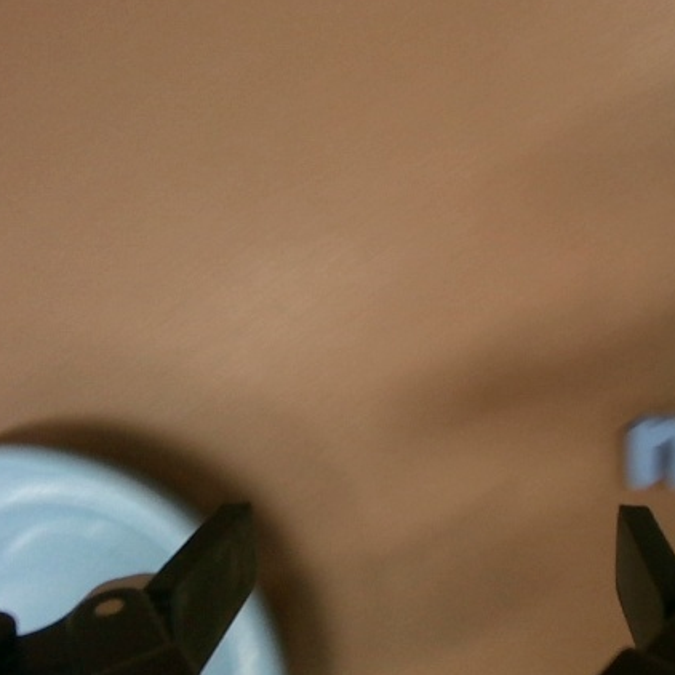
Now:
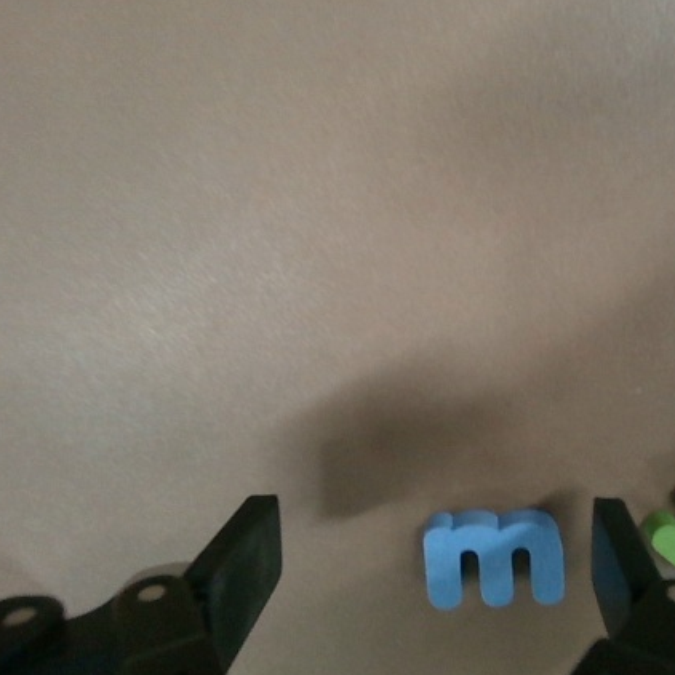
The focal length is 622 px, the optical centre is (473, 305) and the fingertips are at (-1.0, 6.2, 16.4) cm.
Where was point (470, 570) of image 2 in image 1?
[662, 460]
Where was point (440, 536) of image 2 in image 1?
[639, 433]
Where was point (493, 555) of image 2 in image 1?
out of view
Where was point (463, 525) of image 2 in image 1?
[658, 425]
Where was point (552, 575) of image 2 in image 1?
out of view
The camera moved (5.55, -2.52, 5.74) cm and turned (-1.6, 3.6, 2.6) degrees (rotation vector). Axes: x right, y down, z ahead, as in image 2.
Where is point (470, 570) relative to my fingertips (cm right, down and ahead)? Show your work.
Match in image 1: (662, 460)
Lens distortion: small
Without the rotation = (662, 460) rotated by (1.6, -3.6, -2.6) degrees = (625, 432)
Disparity in x = 625 - 470 = 155 px
Pixels from centre = 625 - 473 = 152 px
Depth = (focal length * move right - pixels from centre * move ahead) / disparity = (622 * 5.55 - 152 * 5.74) / 155 = (3452.1 - 872.48) / 155 = 2579.62 / 155 = 16.6 cm
Right of the camera = (x - centre x) * depth / focal length = (470 - 473) * 16.6 / 622 = -0.1 cm
Down from the camera = (y - centre y) * depth / focal length = (570 - 305) * 16.6 / 622 = 7.1 cm
From the fingertips = (right, down, depth) - fingertips = (-0.1, 7.1, 16.6) - (-1.0, 6.2, 16.4) = (0.9, 0.9, 0.2) cm
Is that point where the fingertips would close? yes
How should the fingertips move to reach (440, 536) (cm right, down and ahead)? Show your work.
Match in image 1: (639, 433)
Lens distortion: small
Without the rotation = (639, 433) rotated by (1.6, -3.6, -2.6) degrees = (602, 407)
Disparity in x = 602 - 440 = 162 px
Pixels from centre = 602 - 473 = 129 px
Depth = (focal length * move right - pixels from centre * move ahead) / disparity = (622 * 5.55 - 129 * 5.74) / 162 = (3452.1 - 740.46) / 162 = 2711.64 / 162 = 16.7 cm
Right of the camera = (x - centre x) * depth / focal length = (440 - 473) * 16.7 / 622 = -0.9 cm
Down from the camera = (y - centre y) * depth / focal length = (536 - 305) * 16.7 / 622 = 6.2 cm
From the fingertips = (right, down, depth) - fingertips = (-0.9, 6.2, 16.7) - (-1.0, 6.2, 16.4) = (0.1, 0.0, 0.3) cm
Is that point where the fingertips would close? yes
